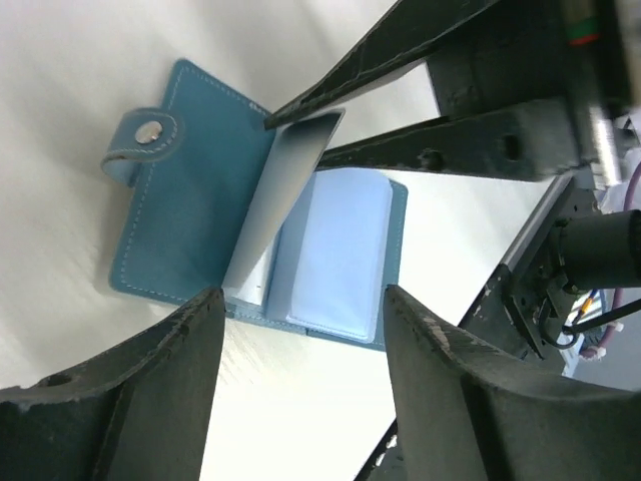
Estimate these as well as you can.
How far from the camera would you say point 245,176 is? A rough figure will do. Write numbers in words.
twenty centimetres
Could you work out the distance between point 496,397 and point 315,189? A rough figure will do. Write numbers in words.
seventeen centimetres
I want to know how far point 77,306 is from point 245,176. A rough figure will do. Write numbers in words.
nine centimetres
